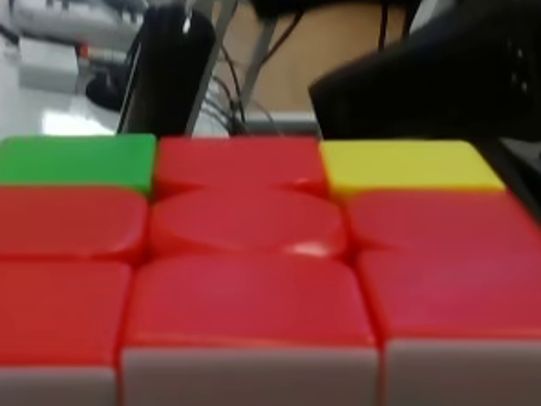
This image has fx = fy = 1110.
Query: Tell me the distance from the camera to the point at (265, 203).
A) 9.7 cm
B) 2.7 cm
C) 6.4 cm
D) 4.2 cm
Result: A
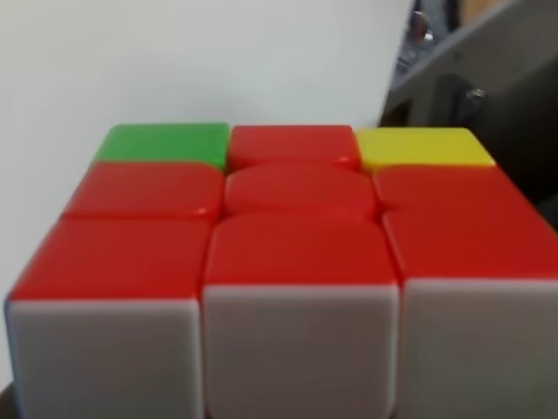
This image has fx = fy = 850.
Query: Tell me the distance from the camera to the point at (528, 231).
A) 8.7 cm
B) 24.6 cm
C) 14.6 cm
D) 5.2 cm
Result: A
